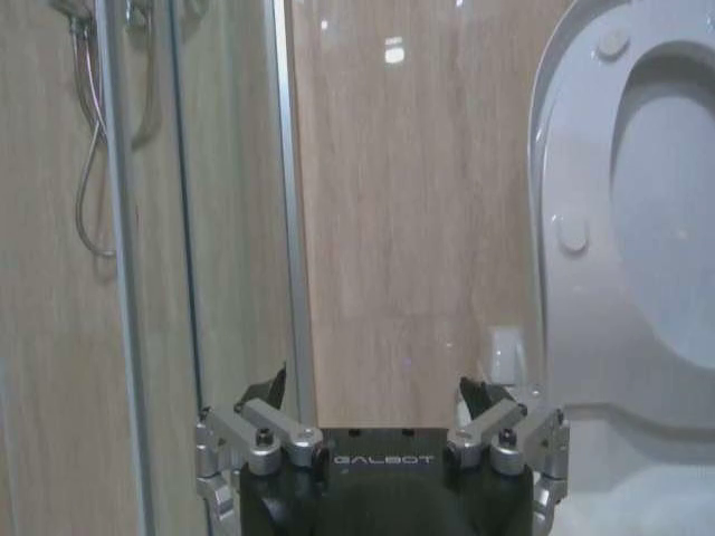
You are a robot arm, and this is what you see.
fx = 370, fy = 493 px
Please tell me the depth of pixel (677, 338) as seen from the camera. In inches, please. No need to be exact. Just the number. 17
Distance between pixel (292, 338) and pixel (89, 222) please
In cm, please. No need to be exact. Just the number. 56
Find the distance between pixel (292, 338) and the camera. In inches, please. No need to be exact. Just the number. 32
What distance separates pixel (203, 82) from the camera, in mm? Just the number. 849
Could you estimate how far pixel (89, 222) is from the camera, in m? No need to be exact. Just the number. 0.89
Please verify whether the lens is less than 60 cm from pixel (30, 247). no
